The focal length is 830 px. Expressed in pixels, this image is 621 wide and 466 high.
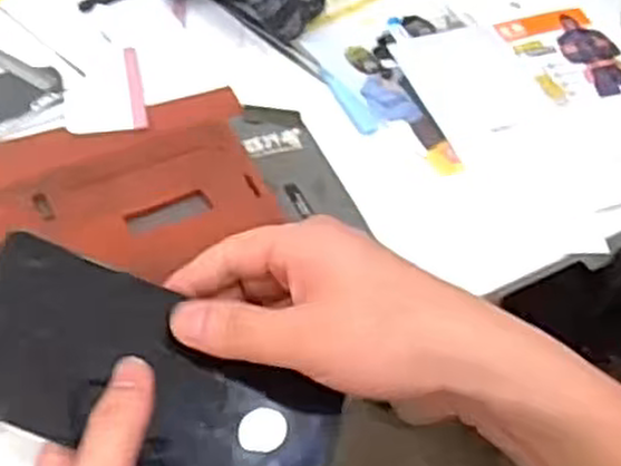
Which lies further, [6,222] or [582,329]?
[582,329]

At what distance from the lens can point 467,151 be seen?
54.1 cm

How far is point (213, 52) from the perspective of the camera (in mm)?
559

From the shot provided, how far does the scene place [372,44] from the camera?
1.897 ft

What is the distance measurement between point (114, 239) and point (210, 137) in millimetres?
97

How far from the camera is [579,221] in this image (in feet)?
1.718

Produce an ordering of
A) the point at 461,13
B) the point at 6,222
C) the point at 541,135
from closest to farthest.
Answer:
the point at 6,222
the point at 541,135
the point at 461,13

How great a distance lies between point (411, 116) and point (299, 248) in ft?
0.772

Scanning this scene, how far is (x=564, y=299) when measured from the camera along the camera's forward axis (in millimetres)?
1236

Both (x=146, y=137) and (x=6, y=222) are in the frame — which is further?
(x=146, y=137)

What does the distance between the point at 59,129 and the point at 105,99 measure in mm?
38

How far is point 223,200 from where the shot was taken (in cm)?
47.6

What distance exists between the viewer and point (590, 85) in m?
0.579

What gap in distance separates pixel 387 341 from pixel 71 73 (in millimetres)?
320

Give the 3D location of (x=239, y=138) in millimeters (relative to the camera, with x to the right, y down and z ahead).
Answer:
(-44, -58, 504)

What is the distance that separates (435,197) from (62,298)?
0.824 ft

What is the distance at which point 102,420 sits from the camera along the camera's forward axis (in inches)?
12.86

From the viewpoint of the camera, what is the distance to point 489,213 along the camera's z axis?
0.521 m

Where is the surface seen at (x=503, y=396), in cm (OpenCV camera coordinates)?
(6.7, 5.7, 31.0)

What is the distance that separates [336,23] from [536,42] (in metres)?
0.143

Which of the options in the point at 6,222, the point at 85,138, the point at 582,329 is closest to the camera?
the point at 6,222

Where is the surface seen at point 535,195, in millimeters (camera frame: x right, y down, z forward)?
(138, -24, 529)

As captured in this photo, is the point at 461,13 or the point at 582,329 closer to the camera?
the point at 461,13
